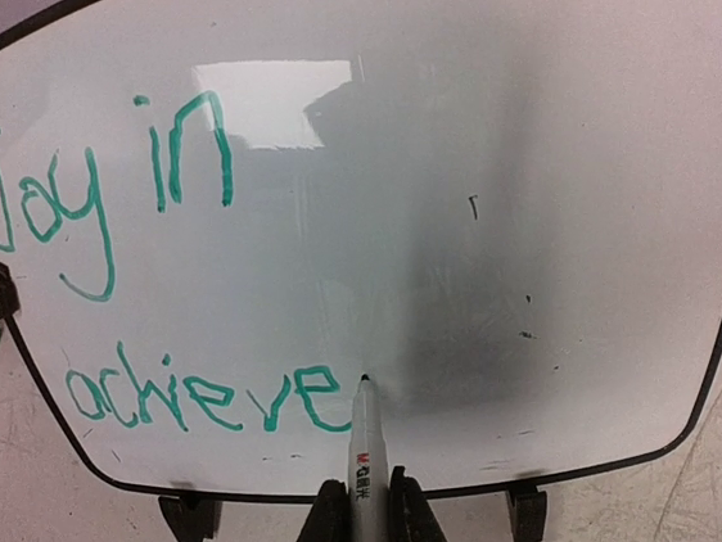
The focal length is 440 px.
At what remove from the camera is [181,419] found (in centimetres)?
16.7

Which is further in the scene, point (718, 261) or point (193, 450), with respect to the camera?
point (193, 450)

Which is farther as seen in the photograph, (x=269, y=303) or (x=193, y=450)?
(x=193, y=450)

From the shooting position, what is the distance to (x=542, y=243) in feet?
0.425

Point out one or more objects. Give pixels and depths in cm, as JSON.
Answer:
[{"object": "whiteboard", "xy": [544, 159], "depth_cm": 11.9}, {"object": "marker", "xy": [361, 436], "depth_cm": 11.3}]

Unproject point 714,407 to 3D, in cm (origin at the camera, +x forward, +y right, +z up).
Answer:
(18.7, 20.1, -7.7)

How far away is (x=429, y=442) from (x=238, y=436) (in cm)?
7.7

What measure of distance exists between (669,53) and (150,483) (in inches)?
10.98

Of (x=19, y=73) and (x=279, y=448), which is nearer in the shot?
(x=19, y=73)

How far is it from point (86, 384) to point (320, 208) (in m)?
0.133

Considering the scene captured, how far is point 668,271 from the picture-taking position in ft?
0.428

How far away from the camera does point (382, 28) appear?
0.106 meters

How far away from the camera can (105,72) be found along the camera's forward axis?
0.363 ft

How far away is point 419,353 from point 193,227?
0.279 feet

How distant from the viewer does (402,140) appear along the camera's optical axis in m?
0.119

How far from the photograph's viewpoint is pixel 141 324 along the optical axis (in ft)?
0.489

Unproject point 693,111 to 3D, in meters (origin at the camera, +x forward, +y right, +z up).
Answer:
(0.108, 0.107, 0.052)

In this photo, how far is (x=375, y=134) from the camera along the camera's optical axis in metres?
0.118
